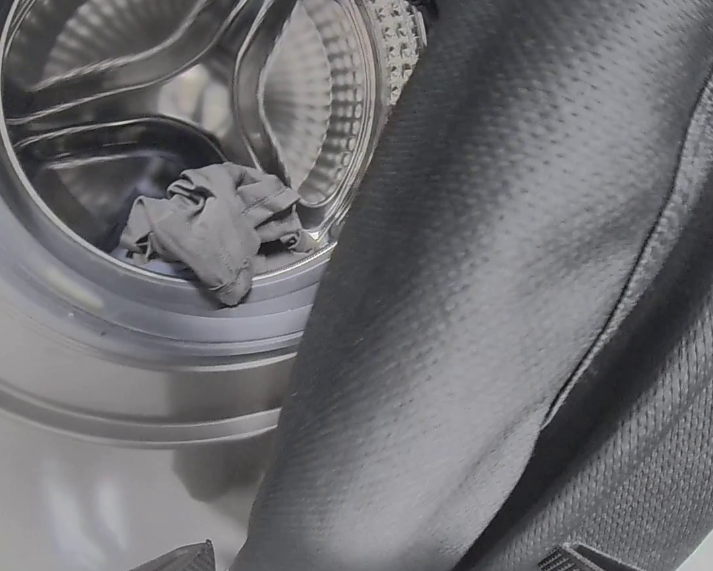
### Work out how far point column 302, row 78 is from the camera's viewpoint. In centimetres, please. Return JSON.
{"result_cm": 46}

### Distance of point column 280, row 381 from camera < 50 centimetres? Return JSON.
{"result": true}

### Can you measure point column 280, row 381 to point column 222, row 301 in centimetres? Return JSON.
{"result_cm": 7}

### Is point column 196, row 240 at a shallower depth than point column 267, row 209? Return JSON.
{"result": true}

### am i right that point column 222, row 301 is further from camera than point column 346, row 168
Return JSON.
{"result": false}

### Checking: how far is point column 89, row 172 from my camera right now in centimetres? Return JSON.
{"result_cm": 36}

